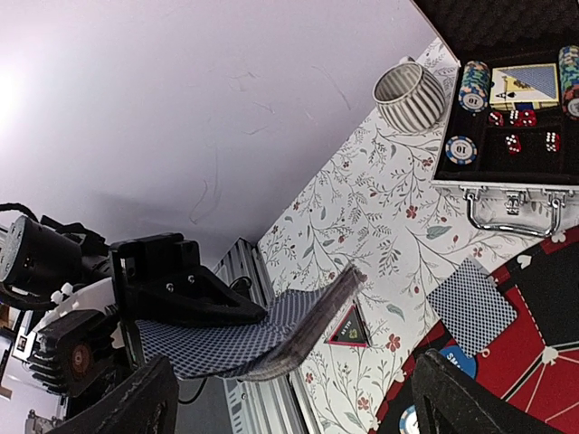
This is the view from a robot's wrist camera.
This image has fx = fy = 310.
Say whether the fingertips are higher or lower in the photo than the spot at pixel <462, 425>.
higher

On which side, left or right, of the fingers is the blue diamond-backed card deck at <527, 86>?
right

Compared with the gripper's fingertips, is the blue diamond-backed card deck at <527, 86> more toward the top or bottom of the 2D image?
top

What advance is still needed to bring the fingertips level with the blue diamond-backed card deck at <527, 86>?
around 24.6cm

